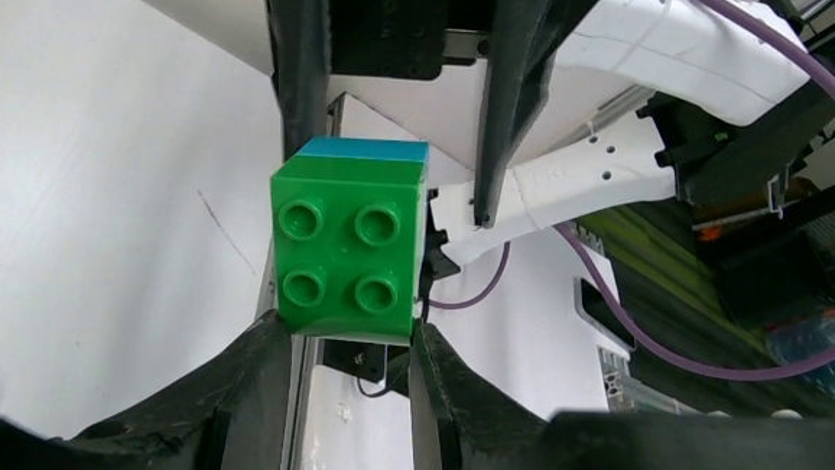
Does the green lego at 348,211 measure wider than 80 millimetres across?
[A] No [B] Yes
[A] No
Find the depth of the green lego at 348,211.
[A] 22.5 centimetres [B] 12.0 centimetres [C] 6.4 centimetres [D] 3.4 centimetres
[B] 12.0 centimetres
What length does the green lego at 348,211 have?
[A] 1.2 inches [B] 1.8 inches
[B] 1.8 inches
